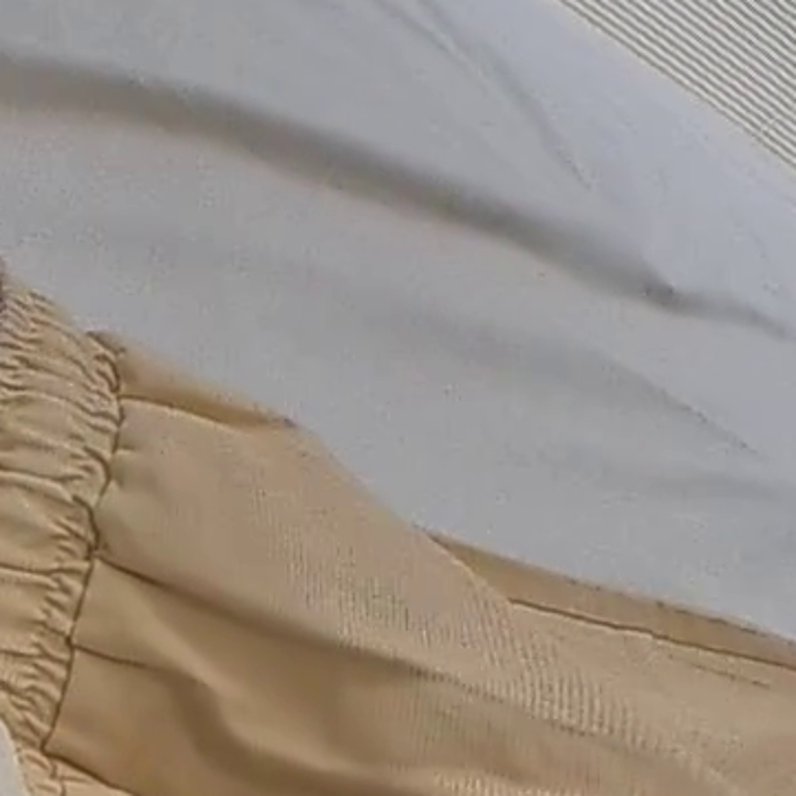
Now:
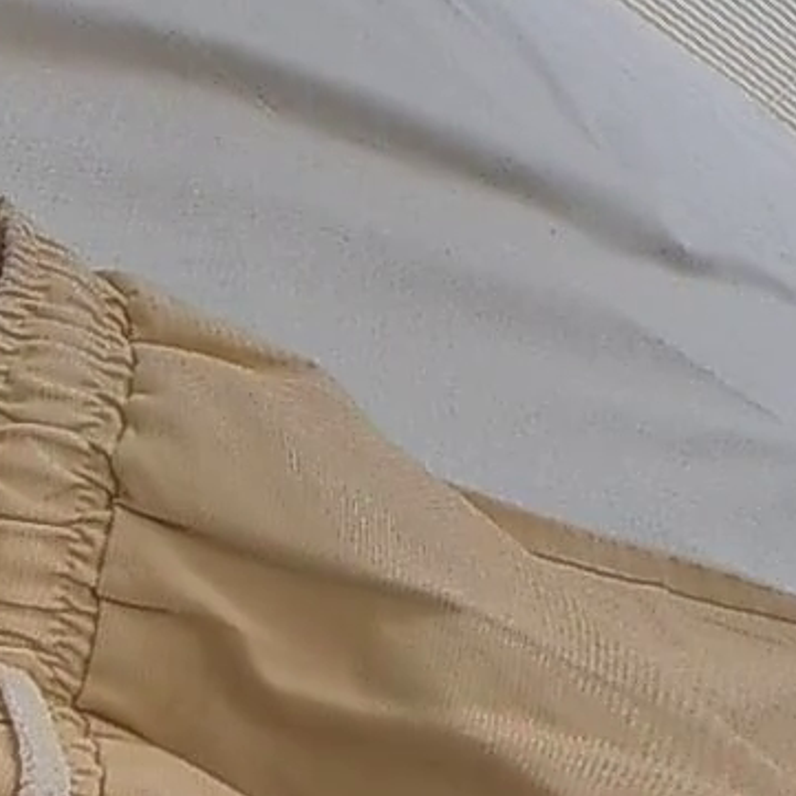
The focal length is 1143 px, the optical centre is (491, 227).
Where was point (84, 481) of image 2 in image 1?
[65, 532]
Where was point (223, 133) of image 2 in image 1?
[209, 182]
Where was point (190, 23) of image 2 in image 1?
[177, 71]
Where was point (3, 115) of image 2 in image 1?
out of view
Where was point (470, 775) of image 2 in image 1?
out of view
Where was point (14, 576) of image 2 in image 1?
out of view
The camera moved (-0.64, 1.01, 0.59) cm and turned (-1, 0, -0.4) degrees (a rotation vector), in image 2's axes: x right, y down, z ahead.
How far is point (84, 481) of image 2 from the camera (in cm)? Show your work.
Same point in image 1: (65, 532)
Lens distortion: too large to triangulate
Depth ~ 19.0 cm
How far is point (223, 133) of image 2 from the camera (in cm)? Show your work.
Same point in image 1: (209, 182)
Lens distortion: small
Corrected for the turn = (209, 182) rotated by (1, 0, 0.4) degrees = (209, 160)
Shift in y = 160 - 133 = 27 px
Pixels from centre = 160 - 227 = -67 px
Depth = (focal length * move down - pixels from centre * move ahead) / shift = (1143 * 1.01 - (-67) * 0.59) / 27 = (1154.43 - (-39.53)) / 27 = 1193.96 / 27 = 44.2 cm
